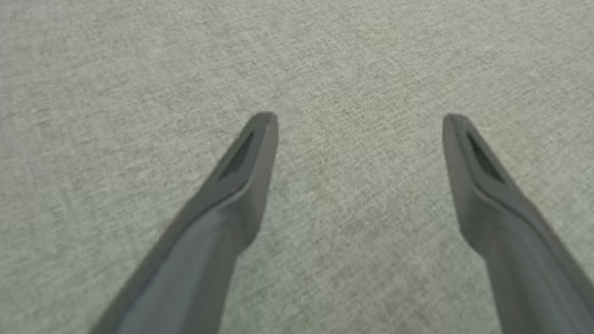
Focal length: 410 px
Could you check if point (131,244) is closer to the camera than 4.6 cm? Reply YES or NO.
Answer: NO.
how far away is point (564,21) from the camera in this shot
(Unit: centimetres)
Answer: 19.5
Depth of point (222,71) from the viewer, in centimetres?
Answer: 15.1
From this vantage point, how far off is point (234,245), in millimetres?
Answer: 83
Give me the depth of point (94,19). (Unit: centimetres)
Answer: 16.7
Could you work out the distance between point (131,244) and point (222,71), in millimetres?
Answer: 68
